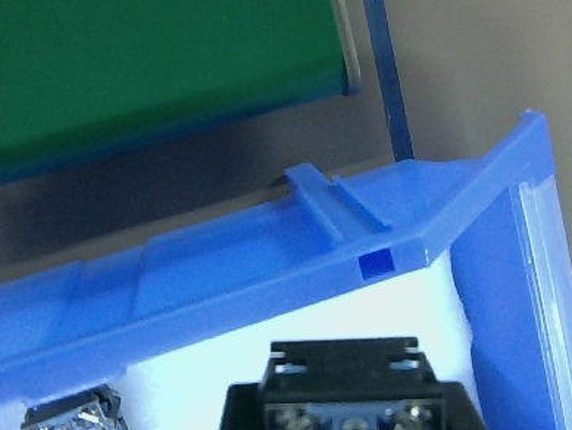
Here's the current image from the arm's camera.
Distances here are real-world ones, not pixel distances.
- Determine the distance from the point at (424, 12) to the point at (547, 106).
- Just about 84 mm.
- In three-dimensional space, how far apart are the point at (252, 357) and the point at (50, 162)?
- Roughly 138 mm.
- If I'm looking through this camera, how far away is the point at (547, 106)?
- Roughly 351 mm.
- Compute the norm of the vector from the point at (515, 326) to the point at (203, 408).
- roughly 152 mm
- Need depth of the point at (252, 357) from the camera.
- I'd estimate 335 mm.
